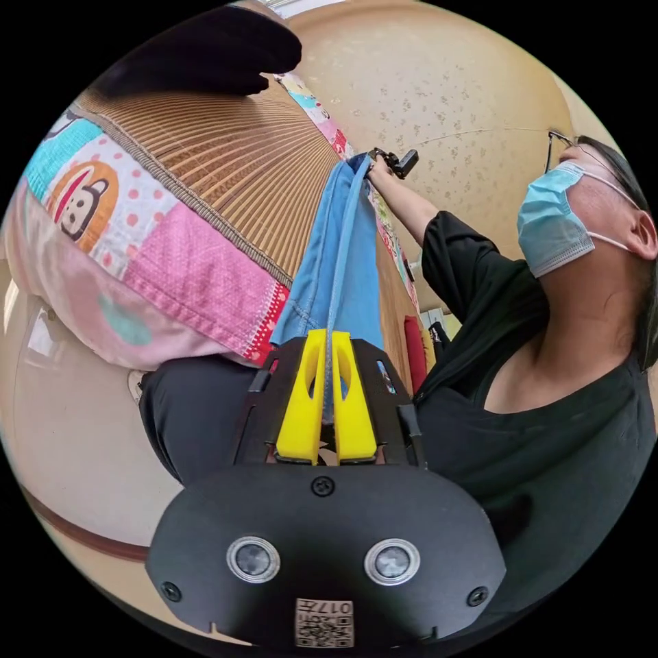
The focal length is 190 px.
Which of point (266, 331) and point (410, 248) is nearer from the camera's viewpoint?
point (266, 331)

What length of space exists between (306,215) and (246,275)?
196 mm

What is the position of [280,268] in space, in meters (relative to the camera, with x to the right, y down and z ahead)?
(-0.058, -0.075, 0.203)

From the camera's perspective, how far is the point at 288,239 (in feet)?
0.746

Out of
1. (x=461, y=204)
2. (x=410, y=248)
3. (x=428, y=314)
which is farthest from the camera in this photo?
(x=428, y=314)

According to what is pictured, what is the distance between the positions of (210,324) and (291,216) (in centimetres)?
19.8

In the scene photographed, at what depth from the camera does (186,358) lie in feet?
0.456

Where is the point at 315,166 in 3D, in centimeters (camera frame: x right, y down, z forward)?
(-4.5, -43.8, 38.5)

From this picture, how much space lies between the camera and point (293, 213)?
0.827 ft

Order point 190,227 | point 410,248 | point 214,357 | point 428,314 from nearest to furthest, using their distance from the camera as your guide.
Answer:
point 190,227
point 214,357
point 410,248
point 428,314

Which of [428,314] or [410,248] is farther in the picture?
[428,314]

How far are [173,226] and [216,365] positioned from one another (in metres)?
0.123

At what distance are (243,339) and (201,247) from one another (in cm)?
8.7

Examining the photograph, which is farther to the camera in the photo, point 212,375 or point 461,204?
point 461,204

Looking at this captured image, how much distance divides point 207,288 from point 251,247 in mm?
67

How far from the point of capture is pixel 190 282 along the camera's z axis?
121 millimetres

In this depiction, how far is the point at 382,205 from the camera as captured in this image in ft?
4.074

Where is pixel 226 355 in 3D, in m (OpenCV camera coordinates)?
(-0.097, 0.018, 0.161)

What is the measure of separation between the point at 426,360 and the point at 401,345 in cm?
19.0

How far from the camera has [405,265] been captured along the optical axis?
5.662 feet

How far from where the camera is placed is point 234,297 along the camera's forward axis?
0.152 m

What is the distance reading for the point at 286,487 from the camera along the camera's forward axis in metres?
0.046

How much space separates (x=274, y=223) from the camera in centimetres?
20.9
